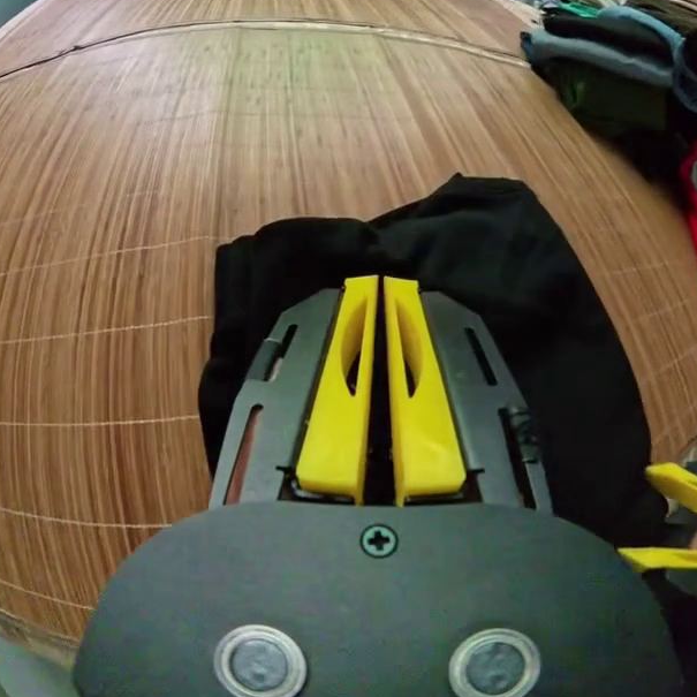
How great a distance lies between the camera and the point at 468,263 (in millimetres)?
241

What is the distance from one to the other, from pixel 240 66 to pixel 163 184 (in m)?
0.25

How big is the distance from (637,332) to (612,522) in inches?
10.46

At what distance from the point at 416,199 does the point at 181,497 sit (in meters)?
0.34

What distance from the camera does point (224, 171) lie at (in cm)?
29.0

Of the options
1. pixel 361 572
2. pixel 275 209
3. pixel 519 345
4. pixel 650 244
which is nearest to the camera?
pixel 361 572

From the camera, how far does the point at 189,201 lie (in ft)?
0.90

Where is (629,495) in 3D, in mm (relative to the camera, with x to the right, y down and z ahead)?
(221, 134, 192)

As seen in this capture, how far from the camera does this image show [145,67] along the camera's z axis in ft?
1.07

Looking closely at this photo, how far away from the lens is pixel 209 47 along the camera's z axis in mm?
353

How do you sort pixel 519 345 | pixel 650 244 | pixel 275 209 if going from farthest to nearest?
1. pixel 650 244
2. pixel 275 209
3. pixel 519 345

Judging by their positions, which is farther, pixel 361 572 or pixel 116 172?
pixel 116 172

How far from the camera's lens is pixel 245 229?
0.28 meters

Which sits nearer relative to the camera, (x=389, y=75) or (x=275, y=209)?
(x=275, y=209)

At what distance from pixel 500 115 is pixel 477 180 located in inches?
9.72

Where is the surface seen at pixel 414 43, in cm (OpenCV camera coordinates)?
(11.6, -58.3, 43.9)

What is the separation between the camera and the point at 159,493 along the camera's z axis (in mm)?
208

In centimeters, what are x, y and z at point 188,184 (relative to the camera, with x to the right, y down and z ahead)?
(-16.6, -15.6, 28.0)

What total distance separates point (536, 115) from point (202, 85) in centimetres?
56.6

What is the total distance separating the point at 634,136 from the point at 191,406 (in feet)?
3.05

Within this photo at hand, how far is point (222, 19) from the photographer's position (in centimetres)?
38.9

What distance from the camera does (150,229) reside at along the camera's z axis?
0.26 m

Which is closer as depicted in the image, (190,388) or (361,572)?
(361,572)
